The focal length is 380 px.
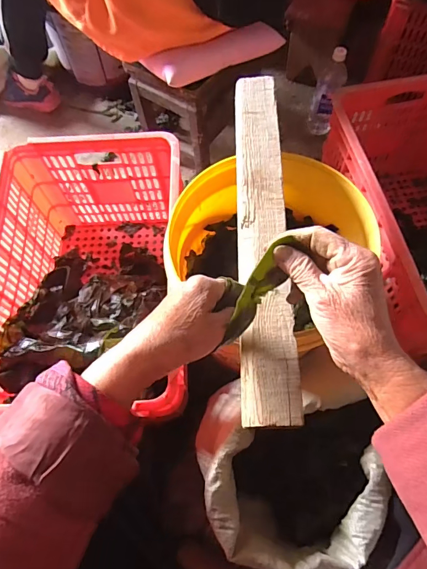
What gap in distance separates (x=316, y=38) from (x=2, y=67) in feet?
3.159

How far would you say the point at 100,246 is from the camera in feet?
3.223

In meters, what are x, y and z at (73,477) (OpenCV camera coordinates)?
(-0.092, 0.126, 0.248)

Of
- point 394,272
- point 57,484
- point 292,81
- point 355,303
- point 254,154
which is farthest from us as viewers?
point 292,81

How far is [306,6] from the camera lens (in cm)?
105.9

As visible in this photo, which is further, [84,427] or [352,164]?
[352,164]

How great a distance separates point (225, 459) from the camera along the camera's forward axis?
556mm

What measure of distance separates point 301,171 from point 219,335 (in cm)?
42.2

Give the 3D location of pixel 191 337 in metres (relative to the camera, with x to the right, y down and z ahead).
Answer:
(-0.017, 0.041, 0.297)

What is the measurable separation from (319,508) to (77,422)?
0.495 meters

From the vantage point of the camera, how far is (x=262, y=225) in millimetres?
497

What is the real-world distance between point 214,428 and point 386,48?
3.757ft

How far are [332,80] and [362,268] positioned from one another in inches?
36.77

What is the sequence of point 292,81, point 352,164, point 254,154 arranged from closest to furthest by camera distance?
point 254,154
point 352,164
point 292,81

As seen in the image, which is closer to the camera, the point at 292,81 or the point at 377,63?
the point at 377,63

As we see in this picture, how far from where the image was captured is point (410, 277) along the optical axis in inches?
24.12

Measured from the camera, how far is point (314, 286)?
29.9cm

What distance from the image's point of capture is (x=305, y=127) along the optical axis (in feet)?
3.837

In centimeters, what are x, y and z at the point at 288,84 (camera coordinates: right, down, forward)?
(24.7, -66.1, 125.6)

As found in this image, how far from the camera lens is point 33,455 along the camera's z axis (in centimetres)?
24.2

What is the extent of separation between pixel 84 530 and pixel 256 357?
0.747ft

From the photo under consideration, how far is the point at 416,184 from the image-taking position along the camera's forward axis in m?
1.066

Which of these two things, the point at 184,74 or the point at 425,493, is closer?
the point at 425,493
